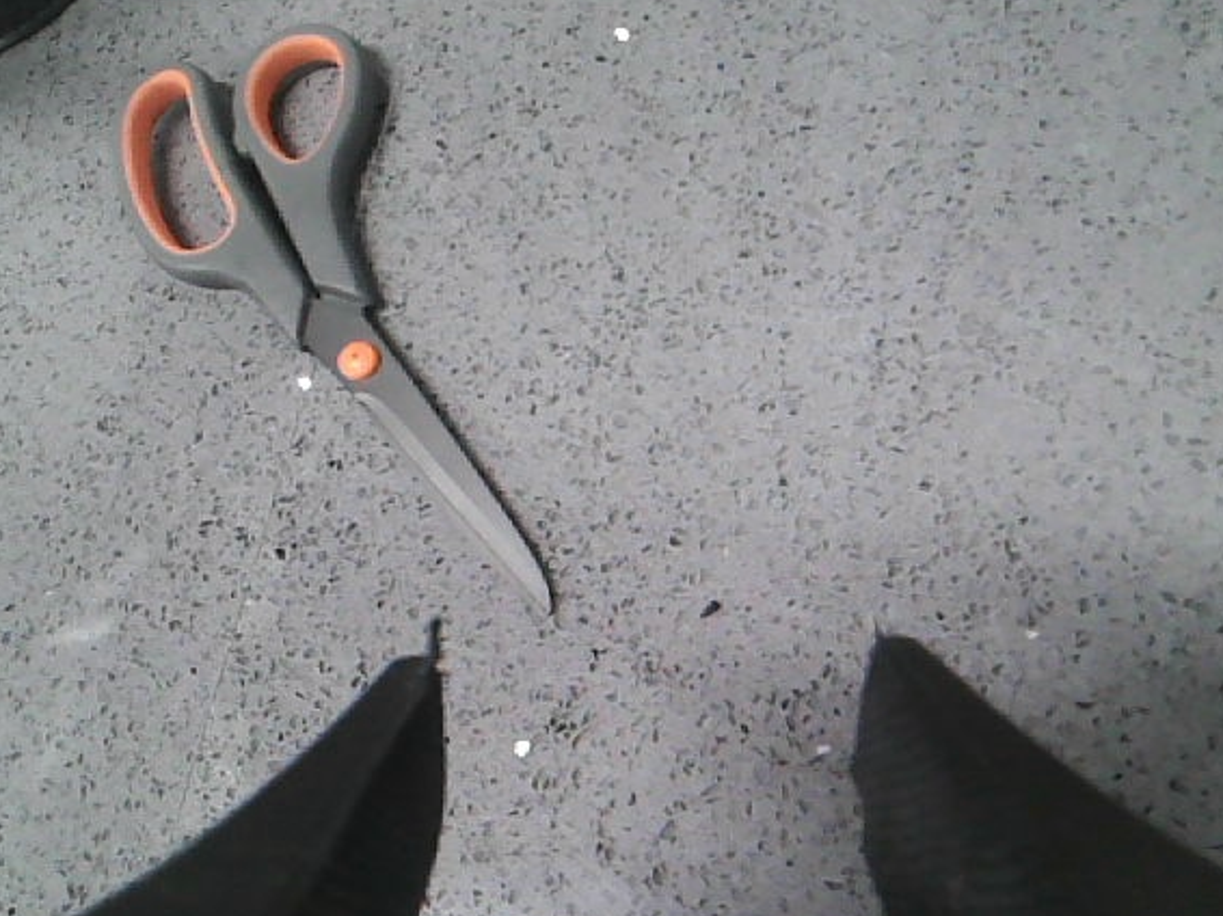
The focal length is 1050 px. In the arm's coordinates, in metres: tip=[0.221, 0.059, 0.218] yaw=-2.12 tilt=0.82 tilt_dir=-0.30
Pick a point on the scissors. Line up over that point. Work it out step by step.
Scissors: at (286, 249)
Going straight down, the gripper lands at: (797, 811)
Gap right in the picture ≈ -0.120 m
Gap up in the picture ≈ 0.144 m
Picture right, in the arm's axes = (cos(yaw), sin(yaw)) = (cos(-2.12), sin(-2.12)) = (-0.522, -0.853)
Picture up, in the arm's axes = (-sin(yaw), cos(yaw)) = (0.853, -0.522)
Move = gap right * picture right + gap up * picture up = -0.120 * (-0.522, -0.853) + 0.144 * (0.853, -0.522) = (0.185, 0.027) m
New position = tip + move = (0.221, 0.059) + (0.185, 0.027) = (0.406, 0.086) m
Distance to move = sqrt(0.185^2 + 0.027^2) = 0.187 m
Lined up before moving (within 0.02 m)? 0.187 >= 0.02, so no
